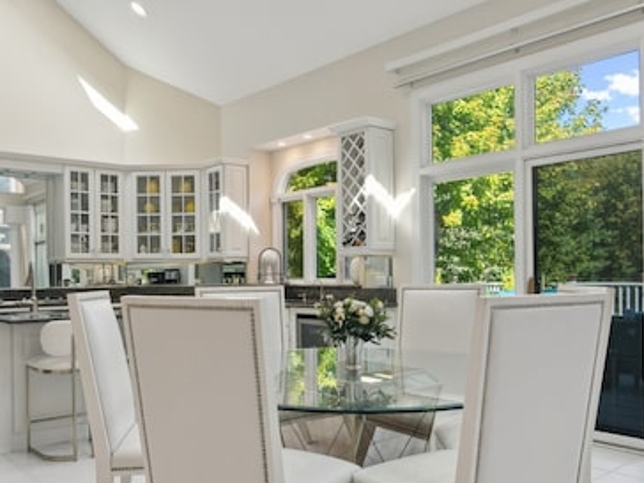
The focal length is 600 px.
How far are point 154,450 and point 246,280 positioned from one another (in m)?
5.18

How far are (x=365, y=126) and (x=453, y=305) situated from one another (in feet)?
7.81

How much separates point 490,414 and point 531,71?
11.4ft

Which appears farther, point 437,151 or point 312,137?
point 312,137

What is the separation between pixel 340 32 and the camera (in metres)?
5.46

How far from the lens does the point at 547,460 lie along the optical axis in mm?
1638

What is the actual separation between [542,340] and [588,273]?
2740 millimetres

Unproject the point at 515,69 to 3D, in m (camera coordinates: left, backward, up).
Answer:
(-1.38, -4.39, 1.22)

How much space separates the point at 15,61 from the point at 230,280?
3.29 meters

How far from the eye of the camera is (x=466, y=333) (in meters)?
3.05

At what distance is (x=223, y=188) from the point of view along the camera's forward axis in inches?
264

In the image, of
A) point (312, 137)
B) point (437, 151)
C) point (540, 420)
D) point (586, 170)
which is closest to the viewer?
point (540, 420)

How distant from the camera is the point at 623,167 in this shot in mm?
3873

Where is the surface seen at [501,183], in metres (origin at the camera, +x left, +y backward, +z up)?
(-1.37, -4.63, 0.44)

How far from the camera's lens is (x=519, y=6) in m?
4.37

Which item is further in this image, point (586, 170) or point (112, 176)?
point (112, 176)

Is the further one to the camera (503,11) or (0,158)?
(0,158)

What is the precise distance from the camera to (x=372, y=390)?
2082 mm

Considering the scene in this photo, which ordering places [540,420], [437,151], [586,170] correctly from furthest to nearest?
[437,151] → [586,170] → [540,420]

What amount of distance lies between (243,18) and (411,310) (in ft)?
12.1

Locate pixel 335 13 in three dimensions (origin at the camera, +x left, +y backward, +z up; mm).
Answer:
(-113, -5244, 1922)

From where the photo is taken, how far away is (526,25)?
4289 millimetres

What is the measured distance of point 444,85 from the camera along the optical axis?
4834 mm
